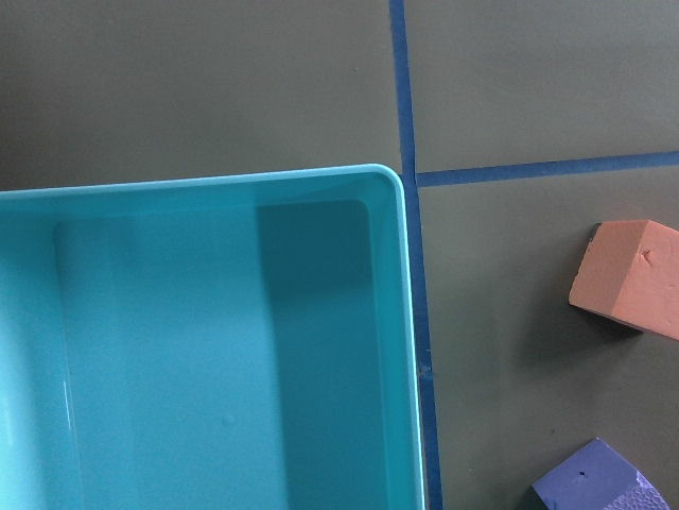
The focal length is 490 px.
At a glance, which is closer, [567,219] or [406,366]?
[406,366]

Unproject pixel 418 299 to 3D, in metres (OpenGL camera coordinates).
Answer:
(0.056, -0.029, -0.352)

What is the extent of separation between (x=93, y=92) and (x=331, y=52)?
0.166 metres

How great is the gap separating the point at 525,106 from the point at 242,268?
0.227 meters

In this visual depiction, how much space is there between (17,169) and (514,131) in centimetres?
34.7

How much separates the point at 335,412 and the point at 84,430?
0.180 metres

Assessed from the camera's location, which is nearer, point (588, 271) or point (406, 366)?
point (406, 366)

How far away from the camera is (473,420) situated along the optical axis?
358mm

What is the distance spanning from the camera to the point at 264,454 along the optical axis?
35.5cm

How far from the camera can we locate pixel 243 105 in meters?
0.341

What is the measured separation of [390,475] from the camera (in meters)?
0.350

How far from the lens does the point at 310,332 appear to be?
1.148ft

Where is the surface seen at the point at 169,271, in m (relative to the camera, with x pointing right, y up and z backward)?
(-0.120, -0.009, -0.346)

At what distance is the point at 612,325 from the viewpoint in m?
0.354

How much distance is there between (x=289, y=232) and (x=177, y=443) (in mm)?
171

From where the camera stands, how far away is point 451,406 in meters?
0.357

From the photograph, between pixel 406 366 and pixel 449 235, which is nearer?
pixel 406 366

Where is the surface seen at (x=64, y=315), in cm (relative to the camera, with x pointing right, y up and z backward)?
(-19.4, -4.0, -34.6)

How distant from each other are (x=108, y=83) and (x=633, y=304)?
0.368m

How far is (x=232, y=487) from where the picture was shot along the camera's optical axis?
0.356 m

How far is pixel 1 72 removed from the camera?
0.338 meters
